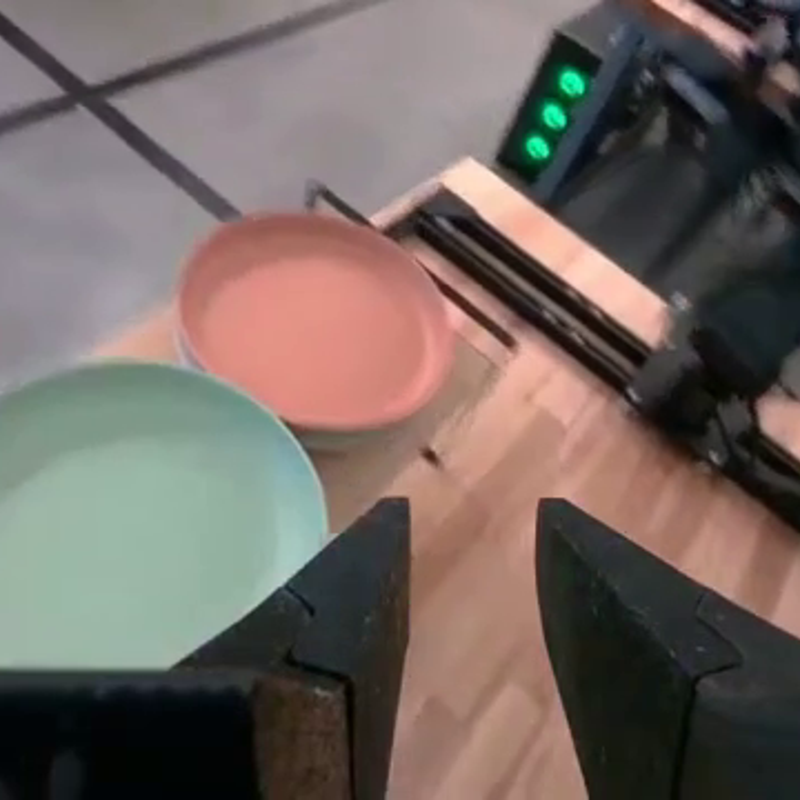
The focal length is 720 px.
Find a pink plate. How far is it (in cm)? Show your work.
Position in the image: (314, 321)
Opposite edges: (202, 243), (434, 392)
Size in the image = √((434 − 202)² + (392 − 243)²) = 276 px
Actual size ≈ 18.7 cm
Depth = focal length × actual size / size in the image = 720 × 18.7 / 276 = 48.8 cm
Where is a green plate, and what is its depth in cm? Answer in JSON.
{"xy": [116, 510], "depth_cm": 37.9}
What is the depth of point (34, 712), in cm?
3.4
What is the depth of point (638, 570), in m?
0.08
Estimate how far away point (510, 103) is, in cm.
261.0
